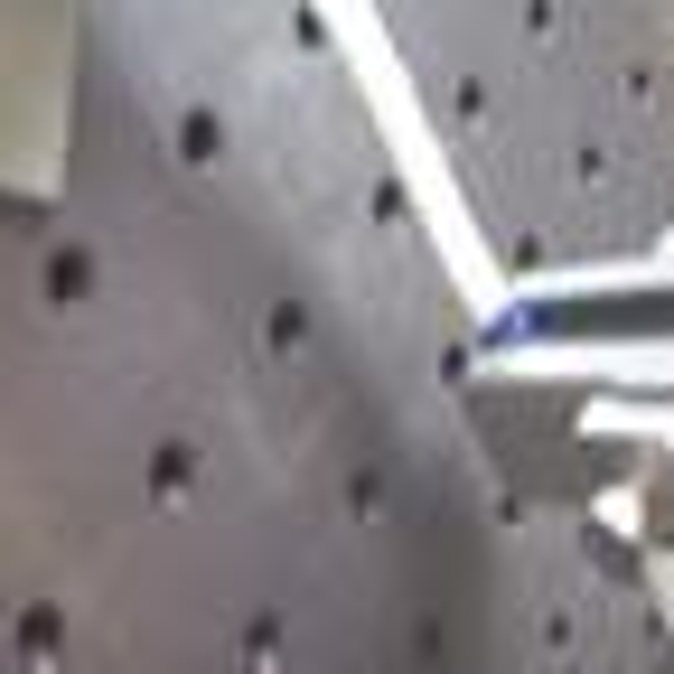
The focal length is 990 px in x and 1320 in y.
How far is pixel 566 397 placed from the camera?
0.396 ft

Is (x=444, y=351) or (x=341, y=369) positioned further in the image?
(x=444, y=351)

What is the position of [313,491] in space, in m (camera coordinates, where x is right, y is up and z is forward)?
(-0.003, -0.017, 0.145)

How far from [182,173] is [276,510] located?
0.126ft

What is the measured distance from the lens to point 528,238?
179 mm

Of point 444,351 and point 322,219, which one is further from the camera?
point 444,351

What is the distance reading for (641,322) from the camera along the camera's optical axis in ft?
0.403

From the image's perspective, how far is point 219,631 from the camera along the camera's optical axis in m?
0.134

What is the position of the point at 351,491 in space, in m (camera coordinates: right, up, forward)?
(0.002, -0.019, 0.158)

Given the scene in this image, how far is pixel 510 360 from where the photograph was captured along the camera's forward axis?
0.131m

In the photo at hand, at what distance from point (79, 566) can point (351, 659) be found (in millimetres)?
48

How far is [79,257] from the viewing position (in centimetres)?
12.5

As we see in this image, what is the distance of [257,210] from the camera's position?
0.455 ft

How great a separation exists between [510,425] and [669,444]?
0.108ft

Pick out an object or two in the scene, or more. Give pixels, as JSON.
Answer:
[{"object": "cable", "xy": [397, 98]}]

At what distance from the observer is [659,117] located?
0.678 ft

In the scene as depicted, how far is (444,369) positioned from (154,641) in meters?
0.067

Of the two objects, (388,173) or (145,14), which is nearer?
(145,14)
